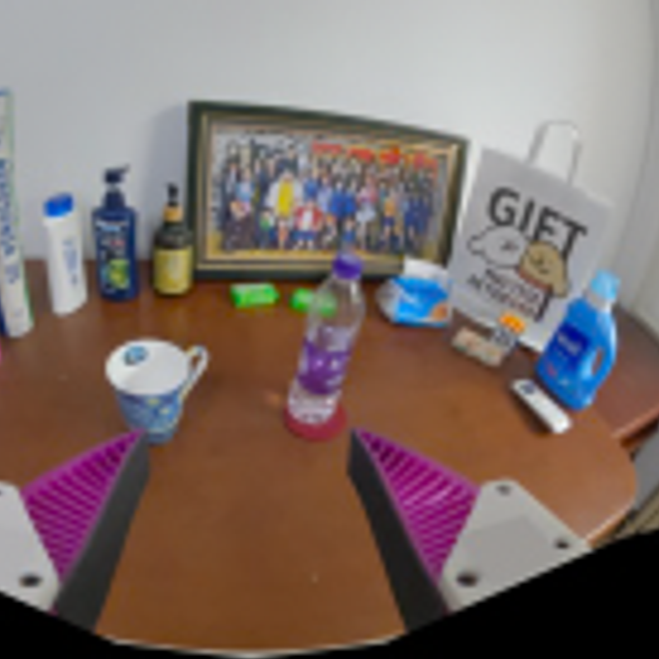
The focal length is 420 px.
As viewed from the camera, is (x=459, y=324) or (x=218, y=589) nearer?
(x=218, y=589)

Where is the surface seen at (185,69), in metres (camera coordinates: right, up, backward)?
(-0.251, 0.477, -0.633)

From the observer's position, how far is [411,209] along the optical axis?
89.1 centimetres

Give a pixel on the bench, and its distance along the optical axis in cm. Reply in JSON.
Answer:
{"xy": [242, 560], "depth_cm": 37.8}

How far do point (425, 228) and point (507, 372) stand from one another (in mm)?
379

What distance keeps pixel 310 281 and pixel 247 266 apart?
13.7 cm

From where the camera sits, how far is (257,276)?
2.728 feet

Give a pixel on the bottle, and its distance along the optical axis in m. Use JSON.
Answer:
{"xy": [324, 348], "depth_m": 0.473}

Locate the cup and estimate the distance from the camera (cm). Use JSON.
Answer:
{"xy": [151, 377], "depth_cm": 46.4}

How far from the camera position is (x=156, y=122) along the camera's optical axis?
674 millimetres

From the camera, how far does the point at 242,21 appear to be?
61.2cm

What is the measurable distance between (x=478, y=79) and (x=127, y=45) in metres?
0.78

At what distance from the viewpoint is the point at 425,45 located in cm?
74.4

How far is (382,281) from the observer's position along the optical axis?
94.1 cm

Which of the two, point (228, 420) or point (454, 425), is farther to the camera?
point (454, 425)

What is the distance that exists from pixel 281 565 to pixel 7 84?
0.90 m

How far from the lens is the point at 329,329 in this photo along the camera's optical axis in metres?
0.46

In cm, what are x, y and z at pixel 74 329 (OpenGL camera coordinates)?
(-41.1, -1.0, -59.6)

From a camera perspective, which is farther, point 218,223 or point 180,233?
point 218,223

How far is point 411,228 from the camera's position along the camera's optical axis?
0.91 metres
